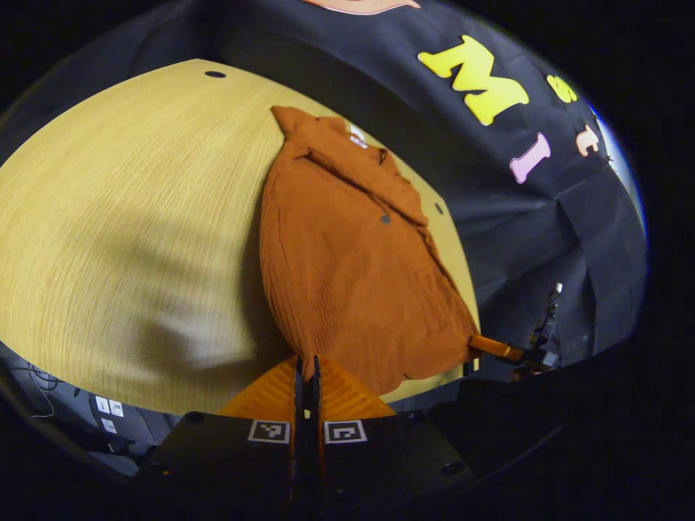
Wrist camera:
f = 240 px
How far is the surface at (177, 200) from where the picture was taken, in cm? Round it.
approx. 17 cm
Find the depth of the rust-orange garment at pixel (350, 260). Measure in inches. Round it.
approx. 10 in
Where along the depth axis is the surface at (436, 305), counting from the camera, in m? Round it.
approx. 0.39 m
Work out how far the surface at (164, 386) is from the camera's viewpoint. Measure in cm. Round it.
approx. 11 cm
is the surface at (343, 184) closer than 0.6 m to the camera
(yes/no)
yes
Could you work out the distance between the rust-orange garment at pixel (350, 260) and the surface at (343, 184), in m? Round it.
approx. 0.14 m
